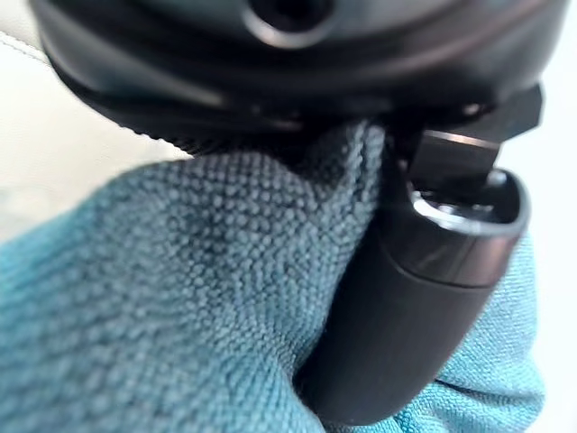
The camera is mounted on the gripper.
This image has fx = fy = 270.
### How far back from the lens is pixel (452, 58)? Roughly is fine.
4 centimetres.

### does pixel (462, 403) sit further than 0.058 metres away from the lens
Yes.

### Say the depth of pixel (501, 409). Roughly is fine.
8 centimetres.

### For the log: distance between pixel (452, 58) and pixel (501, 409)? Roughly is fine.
10 centimetres.

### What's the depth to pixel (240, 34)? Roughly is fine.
4 centimetres.

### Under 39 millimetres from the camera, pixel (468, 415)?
No.

